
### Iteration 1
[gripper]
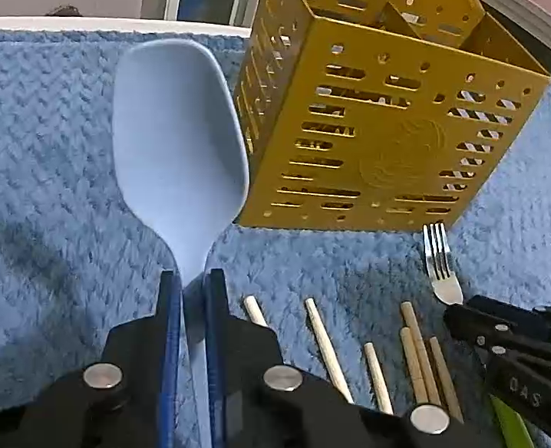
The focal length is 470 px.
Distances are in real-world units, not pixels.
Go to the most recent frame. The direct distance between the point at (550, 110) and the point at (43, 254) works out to twenty-three inches.

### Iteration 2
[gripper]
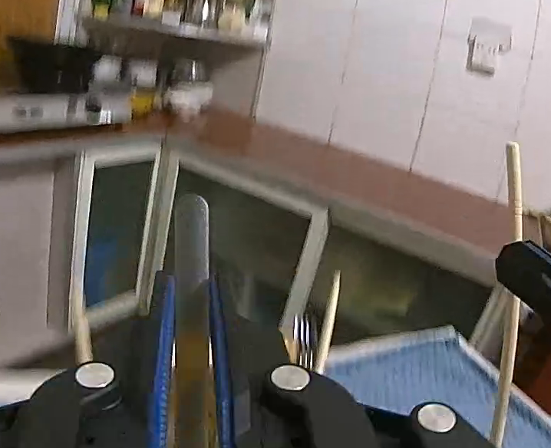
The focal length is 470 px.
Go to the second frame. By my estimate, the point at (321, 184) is forty-eight inches from the camera.
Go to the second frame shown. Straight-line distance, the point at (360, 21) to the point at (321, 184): twenty-nine inches.
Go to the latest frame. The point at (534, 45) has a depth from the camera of fifty-two inches.
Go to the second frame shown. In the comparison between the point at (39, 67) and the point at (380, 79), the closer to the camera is the point at (39, 67).
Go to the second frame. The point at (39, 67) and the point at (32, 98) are eight inches apart.
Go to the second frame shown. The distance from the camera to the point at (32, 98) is forty inches.
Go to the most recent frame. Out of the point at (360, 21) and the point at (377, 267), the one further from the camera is the point at (360, 21).
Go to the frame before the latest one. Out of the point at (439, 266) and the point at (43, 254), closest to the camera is the point at (43, 254).
